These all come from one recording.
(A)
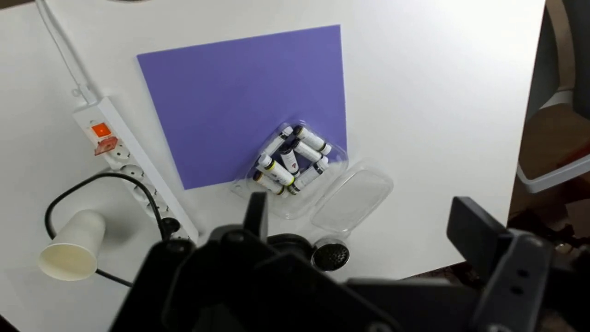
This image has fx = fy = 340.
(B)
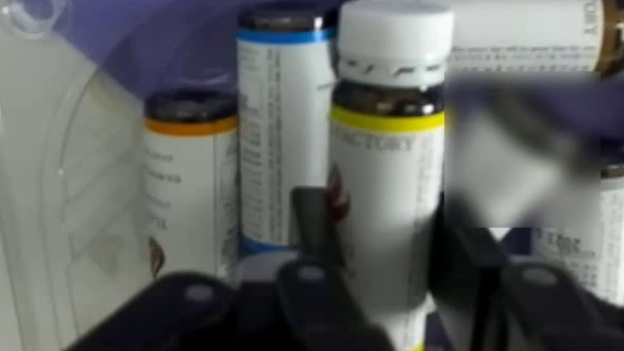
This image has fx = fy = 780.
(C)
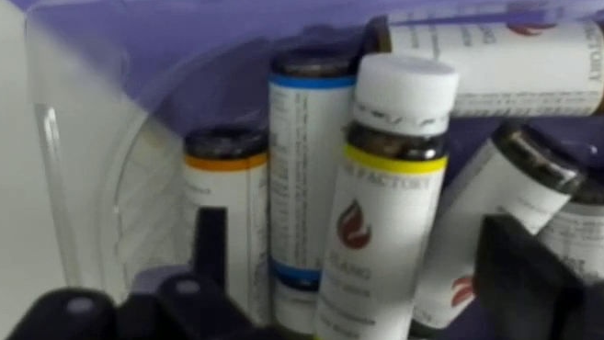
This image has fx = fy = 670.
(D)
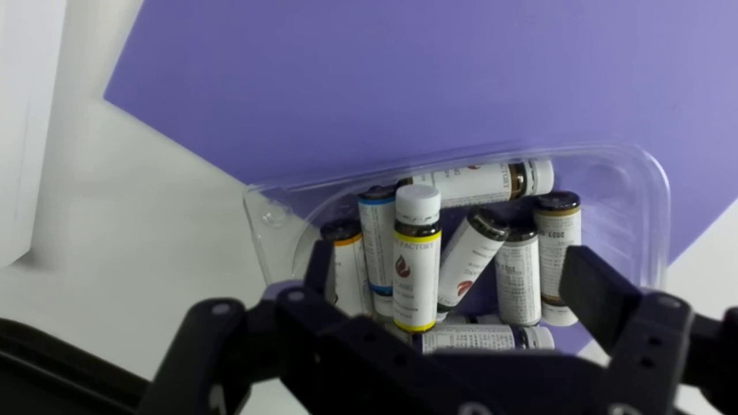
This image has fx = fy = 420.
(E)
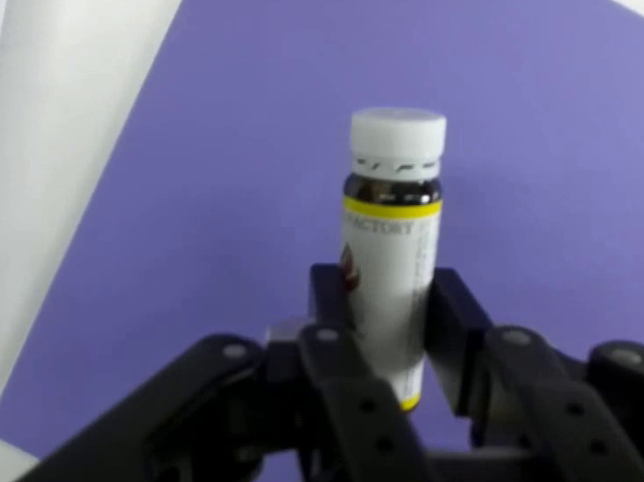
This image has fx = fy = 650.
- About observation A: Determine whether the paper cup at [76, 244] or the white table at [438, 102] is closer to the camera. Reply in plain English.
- That's the paper cup.
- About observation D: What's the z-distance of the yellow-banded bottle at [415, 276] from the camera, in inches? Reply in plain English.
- 8.3 inches or so.
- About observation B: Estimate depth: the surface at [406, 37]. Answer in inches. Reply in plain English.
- Looks like 5.8 inches.
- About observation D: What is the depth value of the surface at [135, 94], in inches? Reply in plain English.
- About 8.8 inches.
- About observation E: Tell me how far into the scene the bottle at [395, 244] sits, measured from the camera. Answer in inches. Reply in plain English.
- Depth: 6.0 inches.
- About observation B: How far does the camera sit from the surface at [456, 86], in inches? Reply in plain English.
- 7.1 inches, roughly.
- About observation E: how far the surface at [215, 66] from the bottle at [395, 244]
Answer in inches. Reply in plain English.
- It's about 4.5 inches.
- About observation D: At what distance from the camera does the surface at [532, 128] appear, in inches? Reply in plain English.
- That's 9.1 inches.
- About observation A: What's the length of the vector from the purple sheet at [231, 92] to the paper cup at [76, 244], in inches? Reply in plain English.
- Straight line: 14.0 inches.
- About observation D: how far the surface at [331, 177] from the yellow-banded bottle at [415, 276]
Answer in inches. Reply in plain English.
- approx 3.0 inches
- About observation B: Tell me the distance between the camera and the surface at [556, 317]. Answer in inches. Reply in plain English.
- It's 4.7 inches away.
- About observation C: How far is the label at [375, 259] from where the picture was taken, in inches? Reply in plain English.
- That's 6.2 inches.
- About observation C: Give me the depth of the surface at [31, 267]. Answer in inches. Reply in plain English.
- Somewhere near 8.3 inches.
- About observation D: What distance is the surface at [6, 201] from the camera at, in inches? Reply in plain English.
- Its depth is about 8.7 inches.
